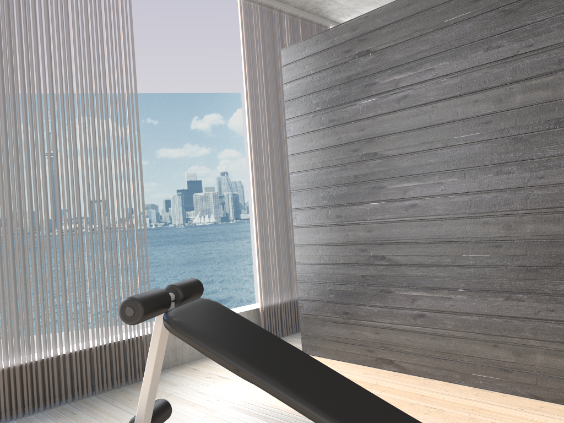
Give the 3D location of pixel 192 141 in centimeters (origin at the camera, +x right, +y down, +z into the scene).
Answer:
(-591, -460, 3224)

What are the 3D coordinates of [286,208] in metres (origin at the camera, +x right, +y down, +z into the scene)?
(0.04, -0.03, 4.04)

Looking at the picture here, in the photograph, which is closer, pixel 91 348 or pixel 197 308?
pixel 197 308

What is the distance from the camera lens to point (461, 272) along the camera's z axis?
2.56 meters

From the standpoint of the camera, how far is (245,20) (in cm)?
385

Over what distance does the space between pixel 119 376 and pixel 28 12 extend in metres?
2.16

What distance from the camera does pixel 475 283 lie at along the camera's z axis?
2.52 metres

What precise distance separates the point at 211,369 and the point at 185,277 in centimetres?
2939

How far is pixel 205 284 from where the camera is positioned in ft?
105

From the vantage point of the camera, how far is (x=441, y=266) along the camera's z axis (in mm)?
2650

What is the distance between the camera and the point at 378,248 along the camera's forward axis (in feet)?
9.61

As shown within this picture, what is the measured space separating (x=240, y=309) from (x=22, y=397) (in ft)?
5.38

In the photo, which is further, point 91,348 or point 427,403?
point 91,348

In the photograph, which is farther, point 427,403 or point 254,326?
point 427,403

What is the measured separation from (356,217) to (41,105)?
1.95 m

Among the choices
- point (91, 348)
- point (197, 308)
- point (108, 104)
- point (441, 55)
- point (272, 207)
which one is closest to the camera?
point (197, 308)

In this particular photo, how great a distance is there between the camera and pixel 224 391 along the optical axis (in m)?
2.75

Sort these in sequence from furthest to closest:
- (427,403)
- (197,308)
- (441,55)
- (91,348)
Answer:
(91,348) → (441,55) → (427,403) → (197,308)

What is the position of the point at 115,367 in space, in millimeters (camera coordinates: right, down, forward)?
(-1000, 934, 2931)

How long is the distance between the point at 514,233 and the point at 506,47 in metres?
0.90

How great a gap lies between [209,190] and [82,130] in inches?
343

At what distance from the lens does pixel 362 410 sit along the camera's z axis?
1.44 metres

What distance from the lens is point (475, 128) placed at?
8.15ft
